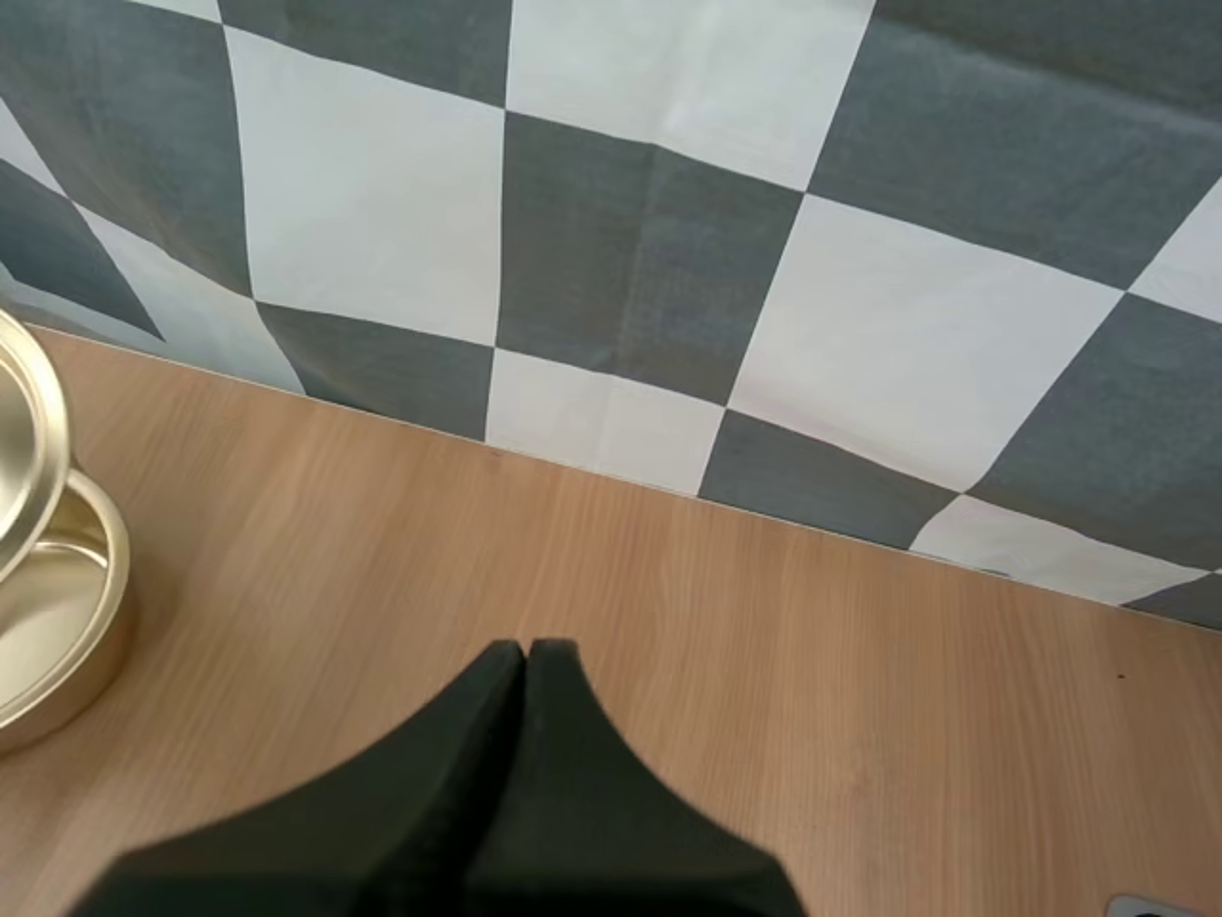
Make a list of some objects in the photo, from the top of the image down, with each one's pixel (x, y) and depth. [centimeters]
black and white checkered cloth: [936, 277]; 37.1 cm
gold metal lid: [35, 444]; 32.9 cm
gold metal pot: [65, 618]; 36.7 cm
gold metal lid: [65, 618]; 36.7 cm

